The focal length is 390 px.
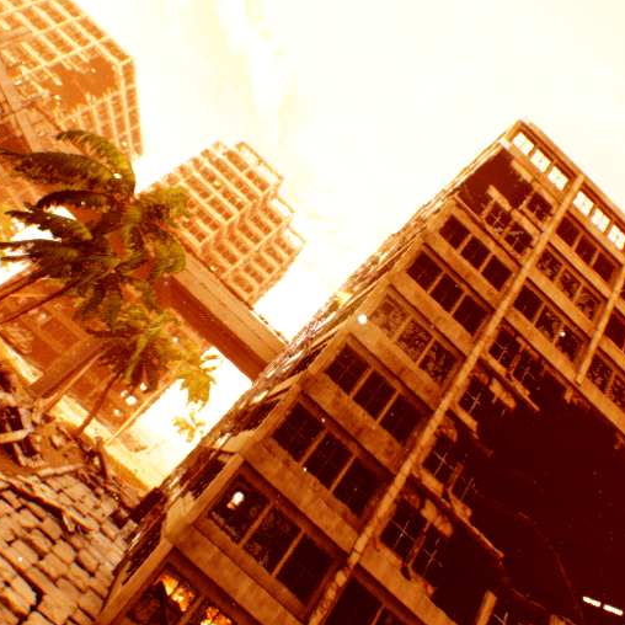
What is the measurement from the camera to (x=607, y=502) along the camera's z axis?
23.5 m

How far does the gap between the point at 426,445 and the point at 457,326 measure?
17.7 feet

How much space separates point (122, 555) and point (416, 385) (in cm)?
1467

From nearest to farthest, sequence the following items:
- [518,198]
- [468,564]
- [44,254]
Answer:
1. [44,254]
2. [468,564]
3. [518,198]

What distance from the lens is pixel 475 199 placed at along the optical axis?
25.4 m

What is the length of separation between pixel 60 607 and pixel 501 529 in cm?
1975

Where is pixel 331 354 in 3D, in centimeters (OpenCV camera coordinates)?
(73, 160, 1498)

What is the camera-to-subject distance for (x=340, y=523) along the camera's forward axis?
43.2 ft

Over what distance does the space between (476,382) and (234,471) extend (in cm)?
1066

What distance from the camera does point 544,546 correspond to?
18606 mm

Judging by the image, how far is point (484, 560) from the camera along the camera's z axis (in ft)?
50.8

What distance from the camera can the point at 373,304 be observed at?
16233 mm

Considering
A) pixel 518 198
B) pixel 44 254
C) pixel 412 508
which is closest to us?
pixel 44 254

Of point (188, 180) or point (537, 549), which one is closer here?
point (537, 549)

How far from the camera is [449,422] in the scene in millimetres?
15729

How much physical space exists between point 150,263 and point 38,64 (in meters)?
42.2

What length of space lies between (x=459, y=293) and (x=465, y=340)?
10.1ft

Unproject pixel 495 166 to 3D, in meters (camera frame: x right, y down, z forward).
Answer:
(10.82, -8.65, 23.12)

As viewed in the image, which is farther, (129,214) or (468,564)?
(468,564)

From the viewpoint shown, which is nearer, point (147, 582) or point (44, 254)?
point (147, 582)

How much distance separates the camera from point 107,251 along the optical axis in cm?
1466

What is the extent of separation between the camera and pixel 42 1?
6315 cm

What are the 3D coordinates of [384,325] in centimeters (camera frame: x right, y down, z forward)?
(363, 63, 1977)
